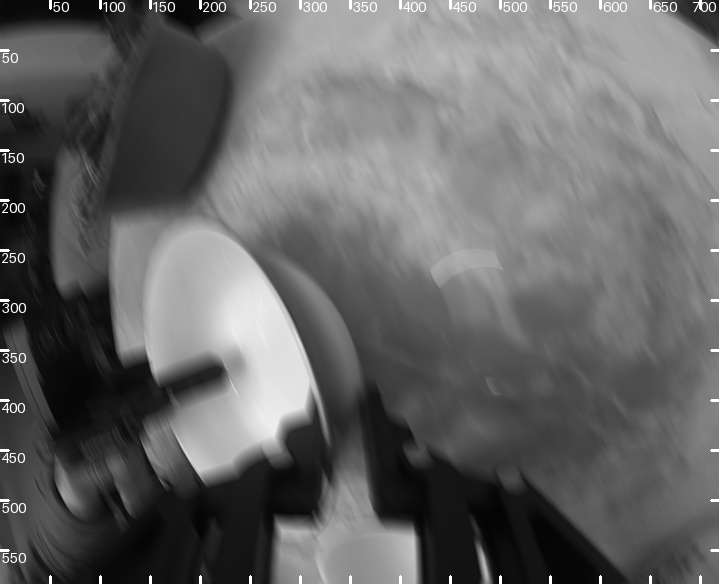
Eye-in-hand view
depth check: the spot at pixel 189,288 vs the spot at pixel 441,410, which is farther Farther: the spot at pixel 189,288
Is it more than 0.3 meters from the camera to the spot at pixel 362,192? No.
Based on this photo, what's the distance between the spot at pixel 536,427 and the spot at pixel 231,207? Around 0.211 meters, point to point.
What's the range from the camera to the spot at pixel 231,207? Around 0.192 meters.
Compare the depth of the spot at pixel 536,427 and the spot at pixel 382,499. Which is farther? I'd go with the spot at pixel 536,427.
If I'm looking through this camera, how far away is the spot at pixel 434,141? 0.115 meters or so.
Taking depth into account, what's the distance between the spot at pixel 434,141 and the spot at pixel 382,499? Approximately 0.127 meters.
